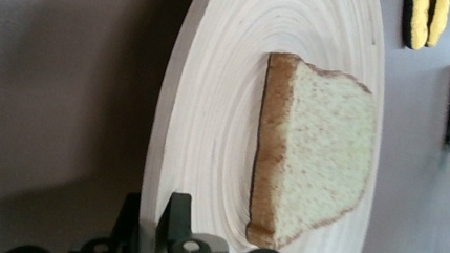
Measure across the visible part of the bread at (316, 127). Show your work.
Actual size: about 10.5 cm
Endpoints: (304, 231), (324, 70)
Size in pixels = sqrt((324 - 304)^2 + (231 - 70)^2) = 162 px
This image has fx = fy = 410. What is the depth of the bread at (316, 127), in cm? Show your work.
Depth = focal length * actual size / size in pixels = 410 * 10.5 / 162 = 26.6 cm
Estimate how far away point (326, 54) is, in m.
0.30
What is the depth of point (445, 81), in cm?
93.6
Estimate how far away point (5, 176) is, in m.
0.15
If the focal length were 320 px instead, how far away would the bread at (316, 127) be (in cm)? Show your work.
Depth = focal length * actual size / size in pixels = 320 * 10.5 / 162 = 20.7 cm
